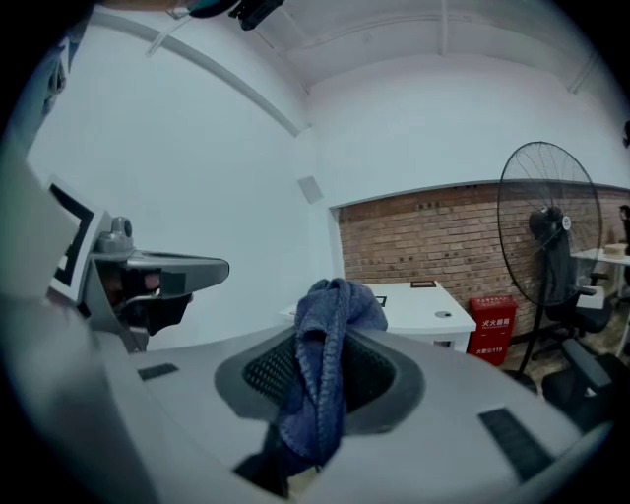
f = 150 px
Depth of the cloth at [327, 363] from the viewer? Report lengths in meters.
Estimated at 0.079 m.
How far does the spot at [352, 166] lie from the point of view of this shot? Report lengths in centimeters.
Somewhere near 113.7 cm.
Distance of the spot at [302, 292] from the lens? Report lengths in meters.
It's about 1.041 m away.
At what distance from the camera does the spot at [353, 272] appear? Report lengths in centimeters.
The spot at [353, 272] sits about 131.9 cm away.
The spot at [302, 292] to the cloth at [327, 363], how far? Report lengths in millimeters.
The distance is about 999 mm.
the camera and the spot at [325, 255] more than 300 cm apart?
no
